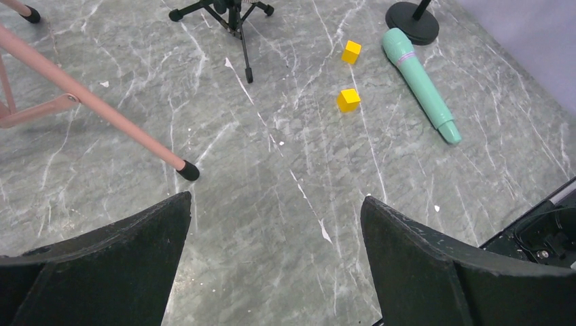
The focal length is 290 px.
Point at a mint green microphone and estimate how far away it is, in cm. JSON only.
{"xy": [397, 44], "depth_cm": 51.8}
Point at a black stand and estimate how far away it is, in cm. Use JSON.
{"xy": [409, 17], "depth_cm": 59.7}
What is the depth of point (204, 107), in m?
0.421
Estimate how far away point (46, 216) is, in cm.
31.8
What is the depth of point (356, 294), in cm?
34.8
